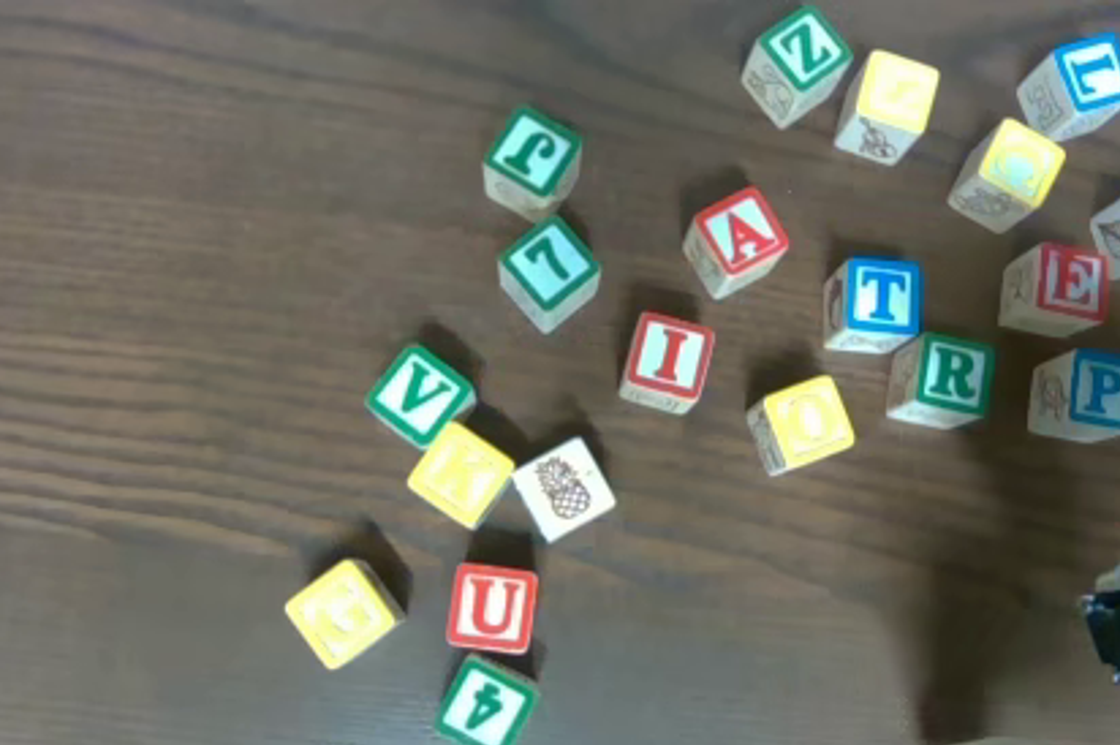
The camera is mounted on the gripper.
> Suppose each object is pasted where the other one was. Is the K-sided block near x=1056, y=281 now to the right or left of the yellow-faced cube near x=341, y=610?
left
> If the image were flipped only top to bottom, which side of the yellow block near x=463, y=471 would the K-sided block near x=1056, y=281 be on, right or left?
right
